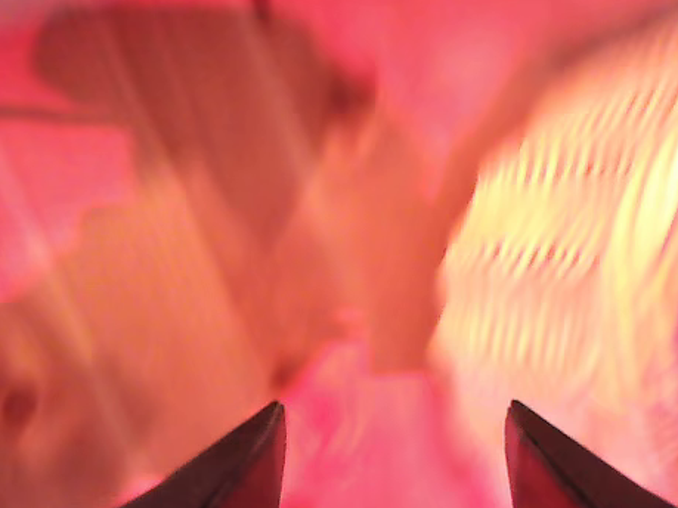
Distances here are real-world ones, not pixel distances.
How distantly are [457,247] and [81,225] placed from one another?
12.7cm

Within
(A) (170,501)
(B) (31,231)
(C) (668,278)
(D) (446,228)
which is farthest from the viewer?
(D) (446,228)

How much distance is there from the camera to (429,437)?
0.258 meters

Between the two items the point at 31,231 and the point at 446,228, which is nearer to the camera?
the point at 31,231

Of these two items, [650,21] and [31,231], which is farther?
[650,21]

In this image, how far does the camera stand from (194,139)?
0.241 meters

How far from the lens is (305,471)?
0.820 ft

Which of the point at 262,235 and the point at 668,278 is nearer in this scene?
the point at 668,278

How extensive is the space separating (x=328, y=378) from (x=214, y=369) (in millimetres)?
42

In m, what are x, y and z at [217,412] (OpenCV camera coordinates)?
(-0.044, 0.058, 0.244)

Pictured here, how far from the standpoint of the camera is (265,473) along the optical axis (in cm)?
11.1

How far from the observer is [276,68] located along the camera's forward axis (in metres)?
0.245

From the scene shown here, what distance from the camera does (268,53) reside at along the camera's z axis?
0.801 ft

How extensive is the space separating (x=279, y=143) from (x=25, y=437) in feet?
0.437

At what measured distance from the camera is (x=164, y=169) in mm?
239

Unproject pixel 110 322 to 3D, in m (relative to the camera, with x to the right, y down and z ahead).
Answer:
(-0.079, 0.024, 0.237)

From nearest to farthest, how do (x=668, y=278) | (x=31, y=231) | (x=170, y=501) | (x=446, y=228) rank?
(x=170, y=501) → (x=668, y=278) → (x=31, y=231) → (x=446, y=228)

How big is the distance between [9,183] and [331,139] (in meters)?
0.109

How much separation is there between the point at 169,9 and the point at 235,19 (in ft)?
0.073

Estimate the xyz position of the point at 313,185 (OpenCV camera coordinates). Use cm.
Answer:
(-0.9, -2.5, 24.8)

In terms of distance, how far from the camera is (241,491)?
3.92 inches

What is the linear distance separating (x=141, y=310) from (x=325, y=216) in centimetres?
7.3

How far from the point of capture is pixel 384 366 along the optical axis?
0.254 meters
